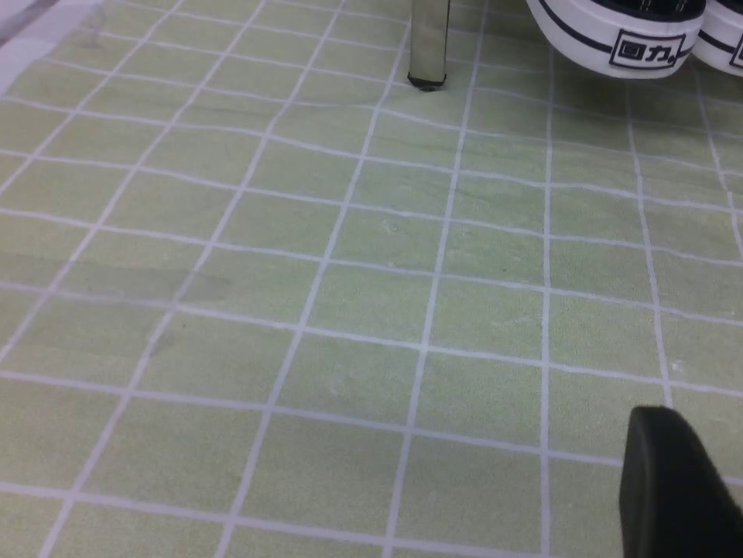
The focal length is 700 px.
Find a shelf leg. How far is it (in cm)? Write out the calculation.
Position in the image: (428, 47)
Endpoints: (409, 44), (447, 46)
Apparent size = sqrt((447 - 409)**2 + (46 - 44)**2) = 38 px
True size ~ 2.1 cm
Depth = focal length * true size / apparent size = 700 * 2.1 / 38 = 38.7 cm
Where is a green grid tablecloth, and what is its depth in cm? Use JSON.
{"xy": [351, 272], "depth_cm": 29.6}
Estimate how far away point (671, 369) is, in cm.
28.0
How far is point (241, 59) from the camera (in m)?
0.408
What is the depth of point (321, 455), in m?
0.234
